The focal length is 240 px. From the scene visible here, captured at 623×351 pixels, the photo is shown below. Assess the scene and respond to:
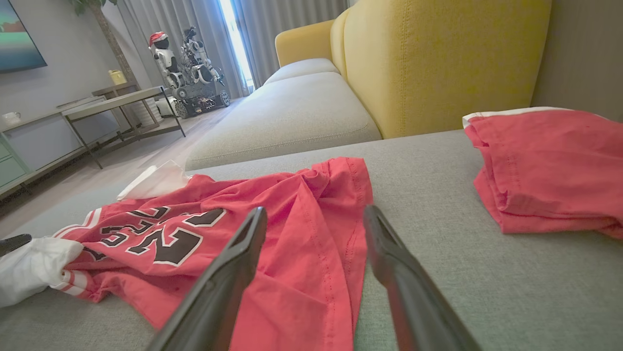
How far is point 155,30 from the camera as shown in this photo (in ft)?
10.24

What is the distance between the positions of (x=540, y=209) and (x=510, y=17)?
0.45 m

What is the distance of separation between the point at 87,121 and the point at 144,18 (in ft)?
6.13

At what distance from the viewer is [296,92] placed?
99.8 centimetres

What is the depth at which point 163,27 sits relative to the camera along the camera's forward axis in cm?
311.4

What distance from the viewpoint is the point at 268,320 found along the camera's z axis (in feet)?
0.55

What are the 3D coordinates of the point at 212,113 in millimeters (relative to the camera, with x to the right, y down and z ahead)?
(-1238, -1004, 2965)

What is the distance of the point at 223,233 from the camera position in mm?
231

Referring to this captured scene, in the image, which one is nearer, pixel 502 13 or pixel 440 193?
pixel 440 193

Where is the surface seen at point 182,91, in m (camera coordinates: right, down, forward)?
(-1.661, -1.320, 3.032)

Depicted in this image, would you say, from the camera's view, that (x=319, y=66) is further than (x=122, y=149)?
No

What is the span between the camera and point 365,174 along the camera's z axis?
0.764 ft

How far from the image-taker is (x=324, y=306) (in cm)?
16.9

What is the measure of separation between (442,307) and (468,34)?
559 millimetres

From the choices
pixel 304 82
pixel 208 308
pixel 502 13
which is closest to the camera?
pixel 208 308

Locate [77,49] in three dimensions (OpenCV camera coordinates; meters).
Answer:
(-2.431, -1.499, 2.341)

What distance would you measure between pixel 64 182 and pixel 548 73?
110.17 inches

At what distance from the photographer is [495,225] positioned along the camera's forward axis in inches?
8.00

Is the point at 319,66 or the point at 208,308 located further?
the point at 319,66

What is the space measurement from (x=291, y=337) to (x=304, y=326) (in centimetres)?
1.1

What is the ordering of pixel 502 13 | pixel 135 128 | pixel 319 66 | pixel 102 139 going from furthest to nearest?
pixel 135 128 > pixel 102 139 > pixel 319 66 > pixel 502 13

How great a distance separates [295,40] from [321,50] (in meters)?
0.31

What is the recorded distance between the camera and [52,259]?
21.1 centimetres
